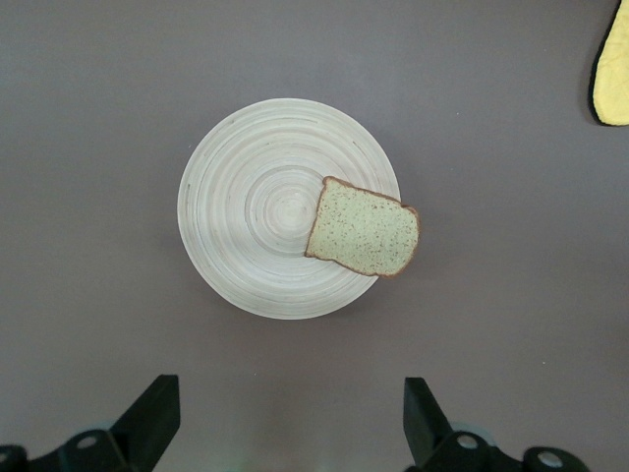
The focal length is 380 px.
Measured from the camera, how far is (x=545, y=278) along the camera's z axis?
1.869 feet

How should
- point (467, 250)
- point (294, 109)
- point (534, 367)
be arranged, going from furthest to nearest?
point (534, 367) → point (467, 250) → point (294, 109)

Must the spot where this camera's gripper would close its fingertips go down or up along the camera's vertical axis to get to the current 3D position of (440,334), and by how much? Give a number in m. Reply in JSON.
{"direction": "down", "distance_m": 0.084}

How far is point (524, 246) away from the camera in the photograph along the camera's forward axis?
0.559 meters

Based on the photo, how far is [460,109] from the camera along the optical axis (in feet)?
1.697

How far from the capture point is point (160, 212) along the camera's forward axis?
548 millimetres

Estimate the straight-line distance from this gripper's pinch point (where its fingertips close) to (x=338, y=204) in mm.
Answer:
366

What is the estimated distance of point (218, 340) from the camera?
59.1 cm

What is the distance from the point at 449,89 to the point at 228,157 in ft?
1.022

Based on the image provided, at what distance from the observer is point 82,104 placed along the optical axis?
513 mm

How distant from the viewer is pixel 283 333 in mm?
590

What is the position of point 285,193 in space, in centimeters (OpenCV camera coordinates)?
(-4.5, -6.6, 53.4)

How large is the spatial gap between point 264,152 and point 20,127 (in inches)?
13.35

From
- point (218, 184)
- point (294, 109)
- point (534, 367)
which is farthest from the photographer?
point (534, 367)

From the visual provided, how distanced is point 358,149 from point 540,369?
0.454 meters

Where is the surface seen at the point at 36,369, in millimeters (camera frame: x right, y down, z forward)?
(-444, 204, 596)

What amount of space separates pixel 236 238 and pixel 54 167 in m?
0.273

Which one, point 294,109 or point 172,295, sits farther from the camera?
point 172,295

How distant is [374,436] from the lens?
2.060 ft

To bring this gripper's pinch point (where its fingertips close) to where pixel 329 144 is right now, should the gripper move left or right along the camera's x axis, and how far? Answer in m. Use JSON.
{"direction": "right", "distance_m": 0.026}

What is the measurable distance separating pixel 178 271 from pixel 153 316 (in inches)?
3.23

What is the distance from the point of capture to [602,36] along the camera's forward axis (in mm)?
497

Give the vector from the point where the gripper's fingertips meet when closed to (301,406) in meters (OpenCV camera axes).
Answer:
(-0.016, 0.207, 0.451)

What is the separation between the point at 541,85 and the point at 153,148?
21.14 inches

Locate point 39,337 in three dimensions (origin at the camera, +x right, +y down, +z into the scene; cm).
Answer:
(-43.1, 15.1, 58.5)

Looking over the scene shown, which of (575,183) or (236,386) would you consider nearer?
(575,183)

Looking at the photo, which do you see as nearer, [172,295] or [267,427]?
[172,295]
